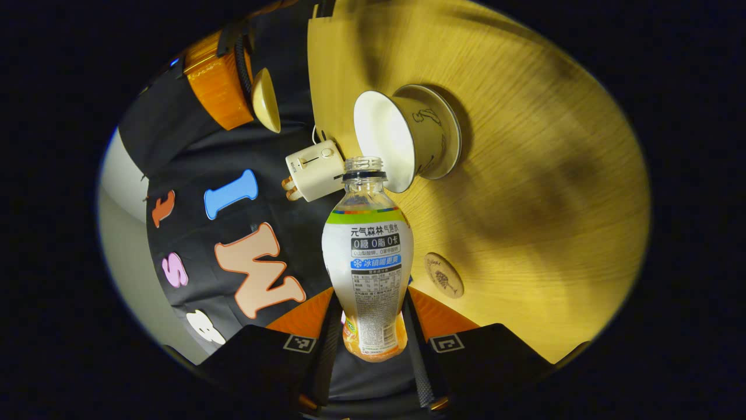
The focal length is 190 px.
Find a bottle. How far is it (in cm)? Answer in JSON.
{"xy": [366, 237], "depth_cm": 9.2}
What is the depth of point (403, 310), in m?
0.113
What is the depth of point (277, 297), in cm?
54.8
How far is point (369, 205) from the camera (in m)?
0.100
